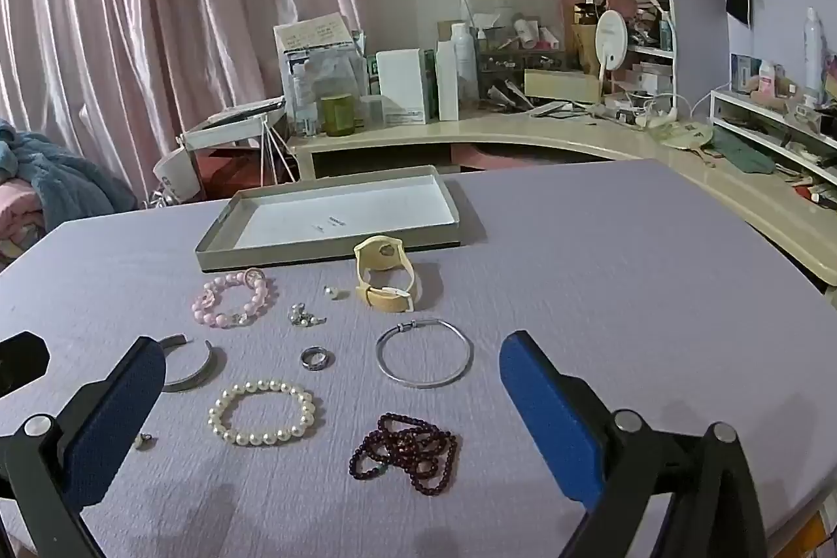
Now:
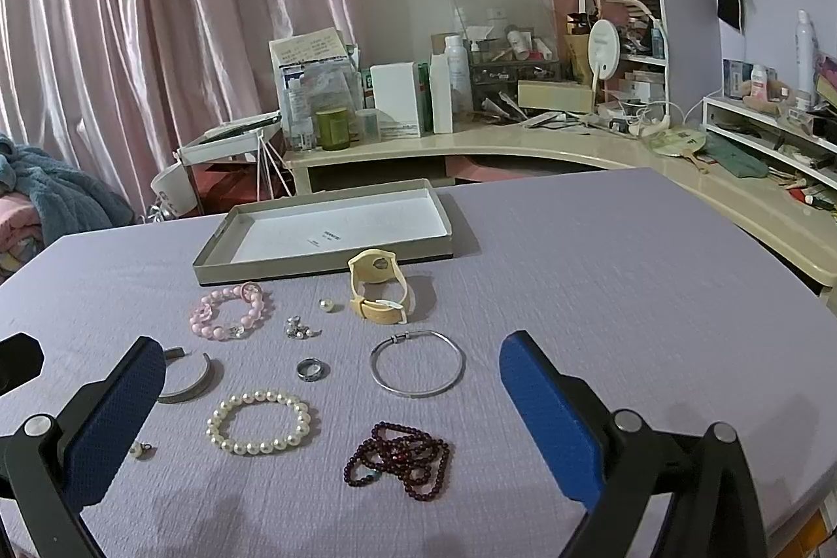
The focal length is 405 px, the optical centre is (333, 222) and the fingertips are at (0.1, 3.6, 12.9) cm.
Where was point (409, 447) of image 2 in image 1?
[415, 439]
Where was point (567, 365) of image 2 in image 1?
[574, 357]
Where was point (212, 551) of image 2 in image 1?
[213, 545]
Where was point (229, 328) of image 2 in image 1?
[232, 315]
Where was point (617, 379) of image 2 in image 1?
[624, 372]
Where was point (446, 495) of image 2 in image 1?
[454, 488]
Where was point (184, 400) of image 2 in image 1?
[186, 389]
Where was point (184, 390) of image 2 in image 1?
[185, 379]
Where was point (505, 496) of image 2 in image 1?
[513, 490]
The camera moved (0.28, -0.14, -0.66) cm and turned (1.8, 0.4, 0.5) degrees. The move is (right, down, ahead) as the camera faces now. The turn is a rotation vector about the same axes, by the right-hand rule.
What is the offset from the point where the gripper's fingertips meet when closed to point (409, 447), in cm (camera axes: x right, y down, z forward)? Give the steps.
In image 1: (415, 439)
Lens distortion: too large to triangulate
Estimated depth ≈ 22.4 cm
Right of the camera ≈ 4.8 cm
Down from the camera ≈ 14.2 cm
From the fingertips = (right, down, depth) - fingertips = (4.8, 14.2, 22.4) - (0.1, 3.6, 12.9) = (4.7, 10.6, 9.5) cm
If I closed now, would that point be between the fingertips? no
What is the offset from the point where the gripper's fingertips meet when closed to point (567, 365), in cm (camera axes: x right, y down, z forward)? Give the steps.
In image 1: (574, 357)
Lens distortion: too large to triangulate
Estimated depth ≈ 25.2 cm
Right of the camera ≈ 17.6 cm
Down from the camera ≈ 10.7 cm
From the fingertips = (right, down, depth) - fingertips = (17.6, 10.7, 25.2) - (0.1, 3.6, 12.9) = (17.5, 7.1, 12.3) cm
If I closed now, would that point be between the fingertips? no
